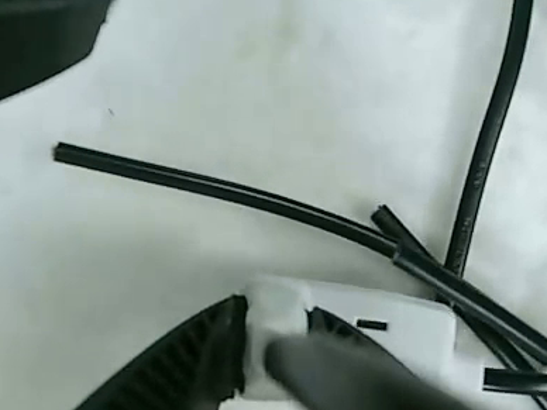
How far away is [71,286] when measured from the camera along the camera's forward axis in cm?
14.9

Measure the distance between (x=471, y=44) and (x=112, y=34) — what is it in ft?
0.29

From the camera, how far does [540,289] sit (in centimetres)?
15.3

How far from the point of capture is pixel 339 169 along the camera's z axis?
0.15m

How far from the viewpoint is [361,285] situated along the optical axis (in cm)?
15.2

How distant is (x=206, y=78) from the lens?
15.6 cm

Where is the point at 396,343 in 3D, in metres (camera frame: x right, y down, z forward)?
(0.027, 0.030, 0.137)

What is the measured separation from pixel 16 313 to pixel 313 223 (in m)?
0.07

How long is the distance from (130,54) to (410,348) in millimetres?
95

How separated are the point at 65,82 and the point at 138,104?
0.02 m

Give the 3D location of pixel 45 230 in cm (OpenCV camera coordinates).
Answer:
(-5.3, 0.6, 15.1)

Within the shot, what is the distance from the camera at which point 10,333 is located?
0.485ft

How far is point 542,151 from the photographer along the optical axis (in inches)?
6.19

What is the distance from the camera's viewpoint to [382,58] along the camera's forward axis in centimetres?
15.8

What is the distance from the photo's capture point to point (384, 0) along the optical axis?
0.16 m

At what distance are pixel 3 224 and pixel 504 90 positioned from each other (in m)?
0.12

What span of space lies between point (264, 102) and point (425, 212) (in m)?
0.05

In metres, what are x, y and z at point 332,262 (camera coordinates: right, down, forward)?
(0.014, 0.014, 0.152)
